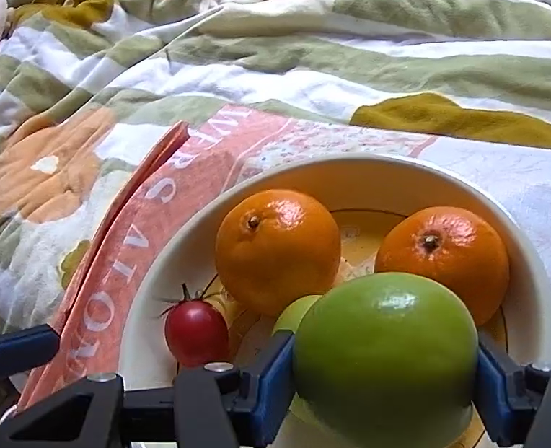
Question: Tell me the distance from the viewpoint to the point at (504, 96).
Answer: Roughly 21.7in.

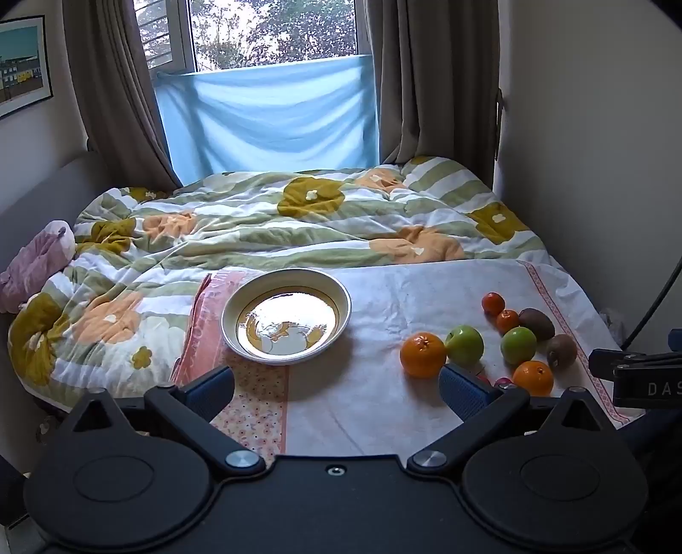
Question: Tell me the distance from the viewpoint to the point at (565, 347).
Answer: Roughly 14.2in.

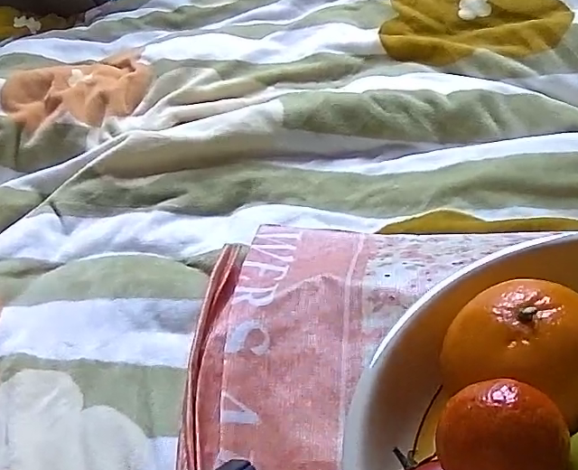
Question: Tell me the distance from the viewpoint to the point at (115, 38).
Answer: Roughly 44.2in.

